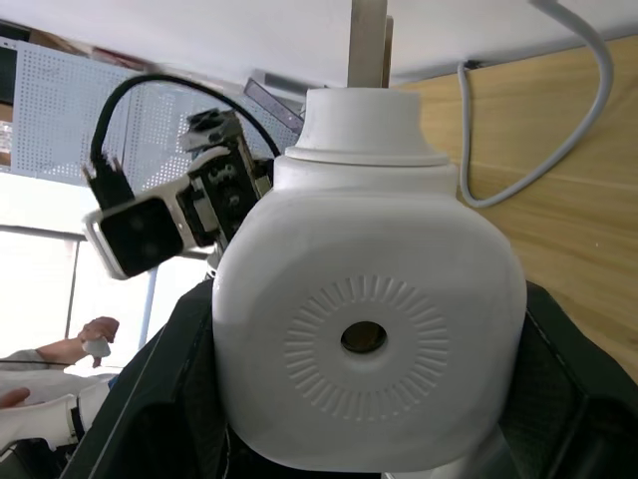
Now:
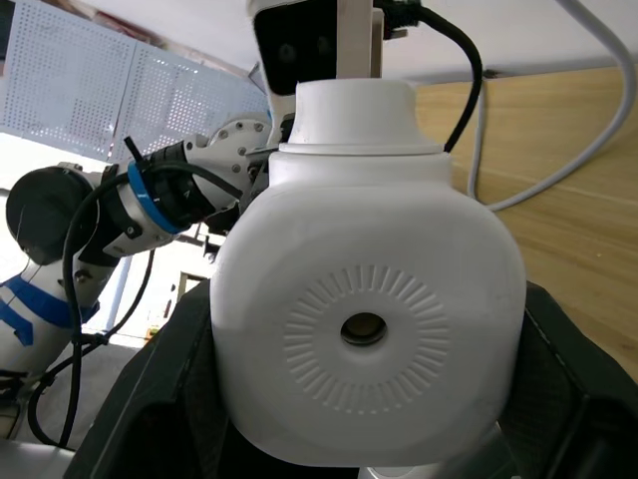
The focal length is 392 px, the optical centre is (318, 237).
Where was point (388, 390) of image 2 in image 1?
moved
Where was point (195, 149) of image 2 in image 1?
moved
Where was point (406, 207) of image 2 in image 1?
moved
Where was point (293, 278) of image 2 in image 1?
moved
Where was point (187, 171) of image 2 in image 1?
moved
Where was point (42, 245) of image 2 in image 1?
moved
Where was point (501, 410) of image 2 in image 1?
on the gripper
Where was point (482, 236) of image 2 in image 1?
moved
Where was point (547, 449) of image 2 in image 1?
on the gripper
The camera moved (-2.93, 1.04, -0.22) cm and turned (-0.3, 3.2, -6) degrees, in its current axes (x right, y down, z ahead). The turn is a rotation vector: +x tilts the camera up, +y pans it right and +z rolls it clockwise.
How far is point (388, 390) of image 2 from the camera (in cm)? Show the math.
Same point in image 1: it moved, so can't triangulate
Estimated depth ≈ 7.4 cm
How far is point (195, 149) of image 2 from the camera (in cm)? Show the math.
Same point in image 1: it moved, so can't triangulate
Estimated depth ≈ 27.5 cm
